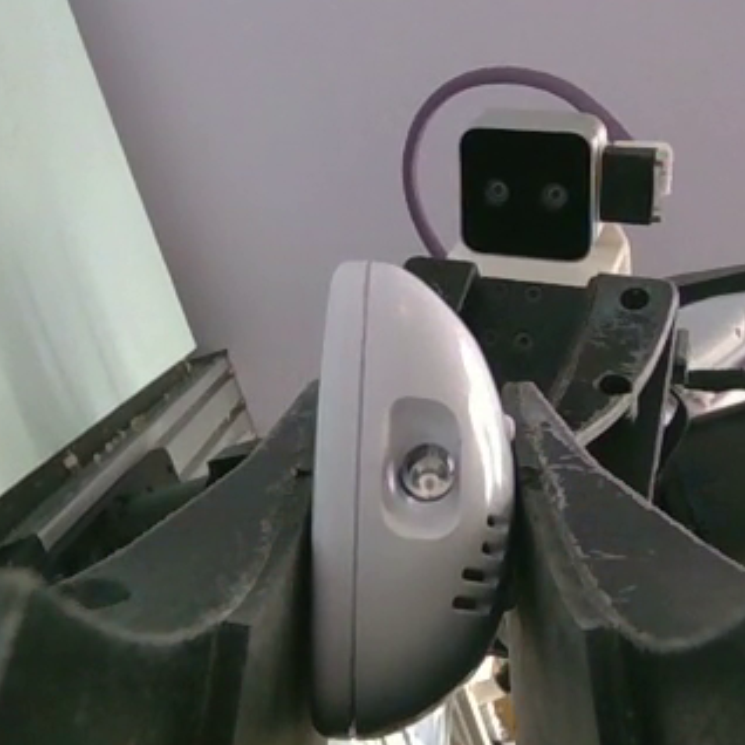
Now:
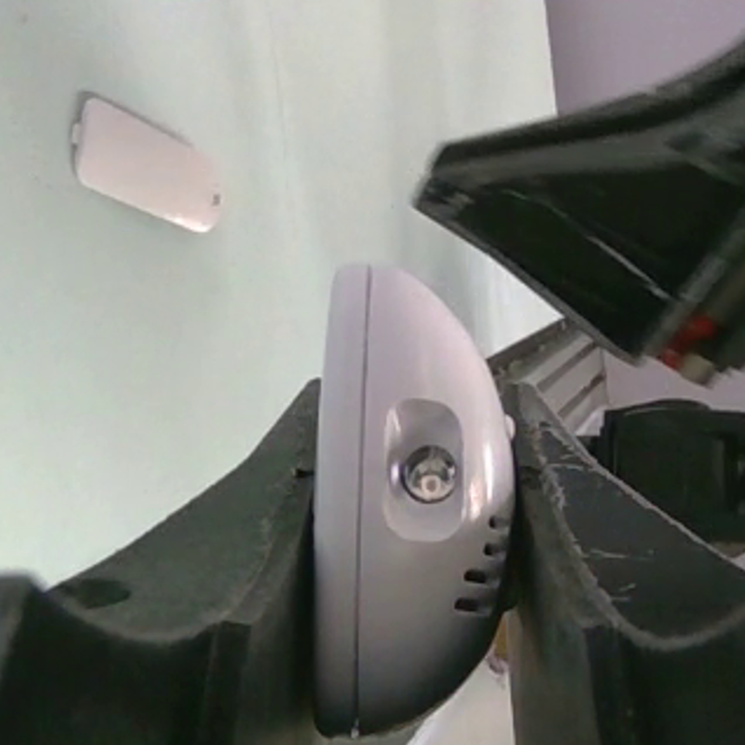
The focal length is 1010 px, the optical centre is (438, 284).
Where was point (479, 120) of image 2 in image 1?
[25, 184]
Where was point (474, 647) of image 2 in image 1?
on the gripper
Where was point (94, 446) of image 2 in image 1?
out of view
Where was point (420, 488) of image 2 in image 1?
moved
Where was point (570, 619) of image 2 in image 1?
on the gripper
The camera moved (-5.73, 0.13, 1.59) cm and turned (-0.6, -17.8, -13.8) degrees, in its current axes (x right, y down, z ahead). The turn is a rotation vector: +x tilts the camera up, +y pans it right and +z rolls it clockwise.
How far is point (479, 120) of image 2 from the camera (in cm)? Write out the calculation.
Match in image 1: (25, 184)
Lens distortion: small
Corrected for the turn = (25, 184) rotated by (0.6, 17.8, 13.8) degrees = (390, 127)
Disparity in x = 390 - 479 = -89 px
Pixels from centre = 390 - 438 = -48 px
Depth = (focal length * move right - pixels from centre * move ahead) / disparity = (1010 * (-5.73) - (-48) * 1.59) / (-89) = (-5787.3 - (-76.32)) / (-89) = -5710.98 / (-89) = 64.2 cm
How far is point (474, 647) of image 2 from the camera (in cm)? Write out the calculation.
Match in image 1: it moves with the camera, so can't triangulate
Depth by eye ~ 9.8 cm
